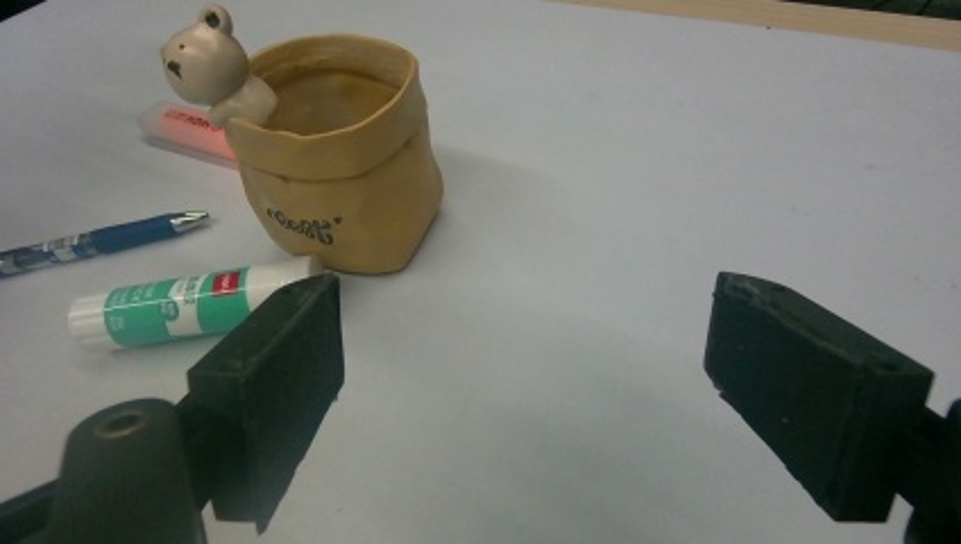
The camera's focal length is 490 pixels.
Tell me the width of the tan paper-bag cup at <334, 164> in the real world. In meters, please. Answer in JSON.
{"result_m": 0.072}
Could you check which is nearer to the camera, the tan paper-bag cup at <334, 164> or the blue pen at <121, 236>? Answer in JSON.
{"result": "tan paper-bag cup"}
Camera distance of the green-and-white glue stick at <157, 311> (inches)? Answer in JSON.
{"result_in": 7.5}
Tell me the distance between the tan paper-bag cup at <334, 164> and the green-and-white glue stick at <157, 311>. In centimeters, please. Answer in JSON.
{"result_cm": 9.5}
